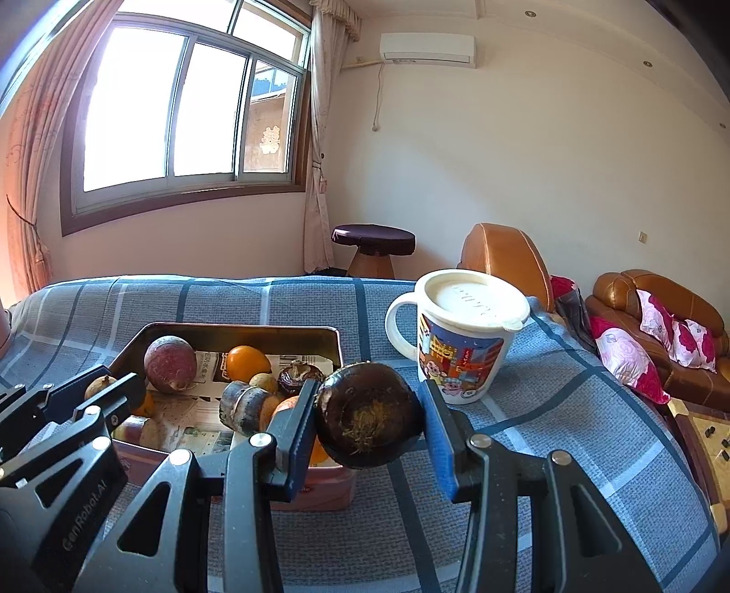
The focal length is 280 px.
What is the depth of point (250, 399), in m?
0.17
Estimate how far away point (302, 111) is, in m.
1.76
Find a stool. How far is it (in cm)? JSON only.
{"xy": [376, 241], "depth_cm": 183.3}
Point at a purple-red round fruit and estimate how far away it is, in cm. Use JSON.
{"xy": [171, 363], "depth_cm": 18.7}
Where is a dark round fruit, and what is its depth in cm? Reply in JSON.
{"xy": [368, 414], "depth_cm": 9.6}
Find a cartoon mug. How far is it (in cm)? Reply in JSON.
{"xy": [470, 315], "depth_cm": 20.7}
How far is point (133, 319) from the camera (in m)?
0.25
